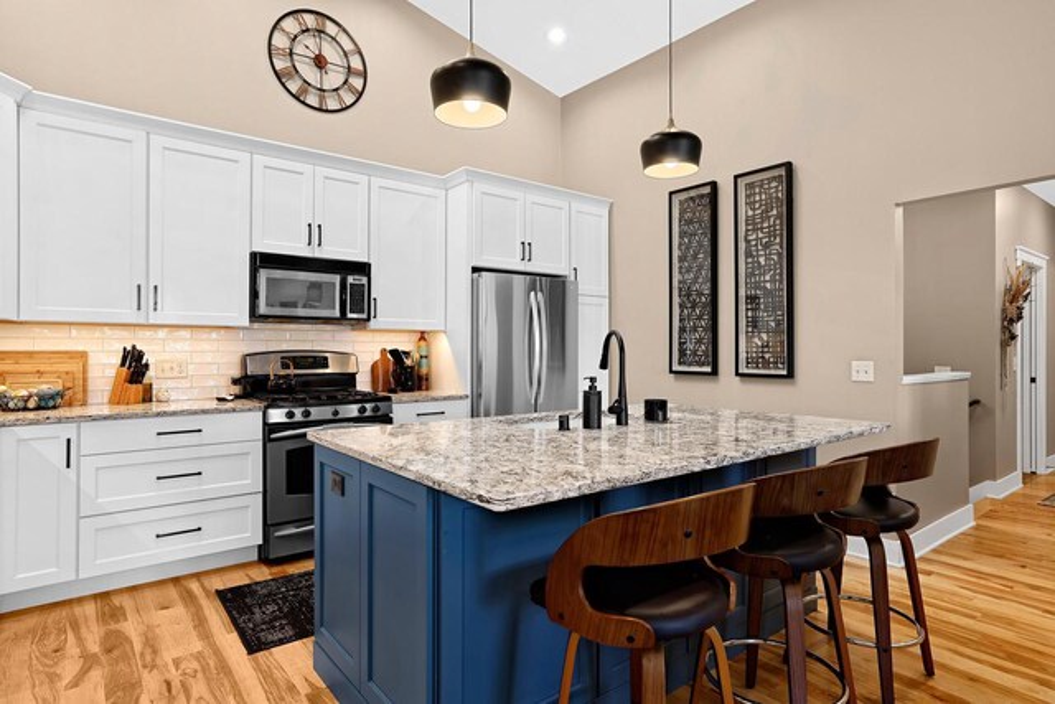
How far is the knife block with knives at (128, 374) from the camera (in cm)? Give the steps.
Endpoints: (131, 344), (131, 404)
Actual size ≈ 34.0 cm
Size in pixels = 404 - 344 = 60 px
Focal length ≈ 610 px
Distance = focal length · actual size / size in pixels = 610 · 34.0 / 60 = 345.7 cm
